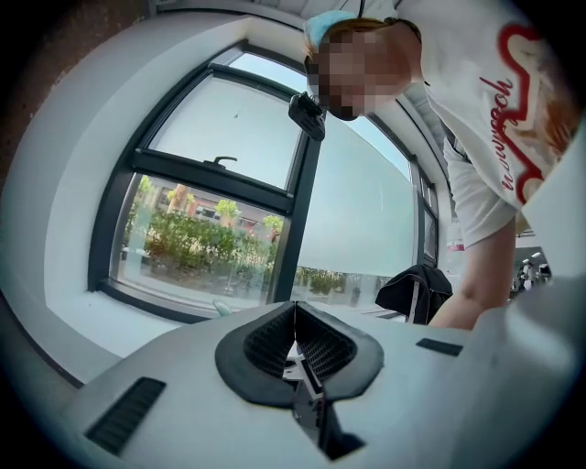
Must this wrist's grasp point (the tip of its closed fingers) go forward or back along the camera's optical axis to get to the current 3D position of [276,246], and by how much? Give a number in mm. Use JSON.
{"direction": "forward", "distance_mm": 620}

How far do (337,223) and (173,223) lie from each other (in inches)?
37.23

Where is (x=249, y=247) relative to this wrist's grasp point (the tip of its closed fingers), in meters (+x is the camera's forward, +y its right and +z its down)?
(0.575, -0.239, 0.026)

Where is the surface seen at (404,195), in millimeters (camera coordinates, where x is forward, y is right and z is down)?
(1387, 1324, -446)

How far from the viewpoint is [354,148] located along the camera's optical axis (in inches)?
41.32

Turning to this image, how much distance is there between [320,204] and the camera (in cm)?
84.7

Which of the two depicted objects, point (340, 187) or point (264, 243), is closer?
point (264, 243)

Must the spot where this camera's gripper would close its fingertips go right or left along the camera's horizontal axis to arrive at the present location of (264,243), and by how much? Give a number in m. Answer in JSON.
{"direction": "left", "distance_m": 0.168}

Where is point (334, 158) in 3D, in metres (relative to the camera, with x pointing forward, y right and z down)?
(0.932, 0.296, -0.553)

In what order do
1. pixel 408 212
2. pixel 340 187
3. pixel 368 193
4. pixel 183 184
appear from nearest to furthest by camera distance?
pixel 183 184 < pixel 340 187 < pixel 368 193 < pixel 408 212

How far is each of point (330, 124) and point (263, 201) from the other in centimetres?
91.9

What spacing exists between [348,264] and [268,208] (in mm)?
665

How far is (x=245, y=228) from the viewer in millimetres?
685

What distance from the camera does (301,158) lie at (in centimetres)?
73.2

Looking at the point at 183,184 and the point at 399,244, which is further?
the point at 399,244

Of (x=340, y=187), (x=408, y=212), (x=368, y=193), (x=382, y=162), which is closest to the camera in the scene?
(x=340, y=187)

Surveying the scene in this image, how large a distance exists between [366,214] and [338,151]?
0.549 metres

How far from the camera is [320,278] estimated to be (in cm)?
82.9

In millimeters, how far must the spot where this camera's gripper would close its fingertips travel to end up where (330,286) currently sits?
845

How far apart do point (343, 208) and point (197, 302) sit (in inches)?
41.26

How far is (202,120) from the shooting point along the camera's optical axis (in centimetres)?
54.9

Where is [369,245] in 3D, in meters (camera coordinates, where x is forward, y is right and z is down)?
(1.035, 0.604, 0.102)

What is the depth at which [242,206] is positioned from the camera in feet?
2.234

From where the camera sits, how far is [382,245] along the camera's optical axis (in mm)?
1113

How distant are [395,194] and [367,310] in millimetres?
1208

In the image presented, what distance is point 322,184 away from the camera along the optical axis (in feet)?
2.840

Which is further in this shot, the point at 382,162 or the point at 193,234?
the point at 382,162
